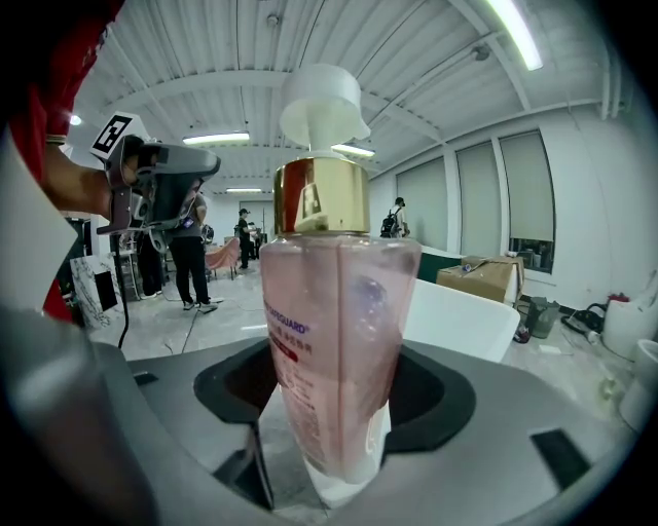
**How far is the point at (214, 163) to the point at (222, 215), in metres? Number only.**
6.46

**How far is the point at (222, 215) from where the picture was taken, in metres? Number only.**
5.02

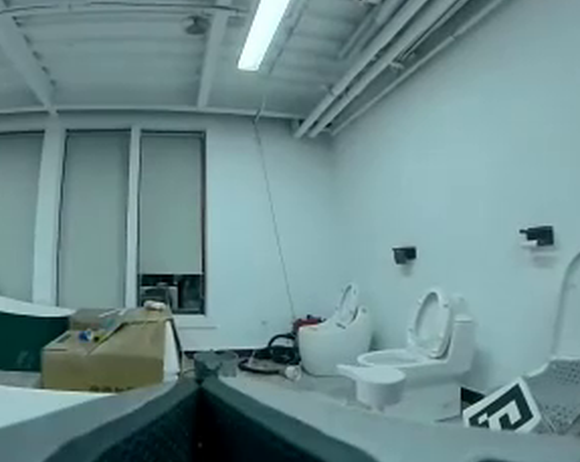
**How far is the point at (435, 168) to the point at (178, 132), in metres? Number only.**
2.70

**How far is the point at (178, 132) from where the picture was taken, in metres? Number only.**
3.36

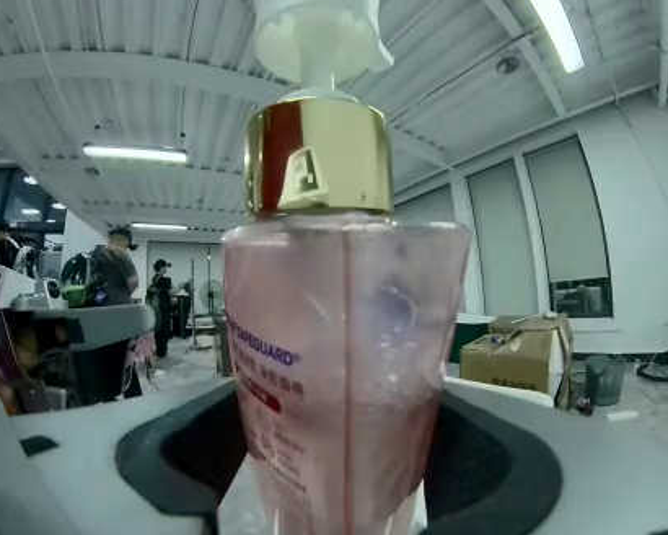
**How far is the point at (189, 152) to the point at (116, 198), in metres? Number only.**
2.64

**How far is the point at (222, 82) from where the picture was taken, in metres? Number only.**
1.76

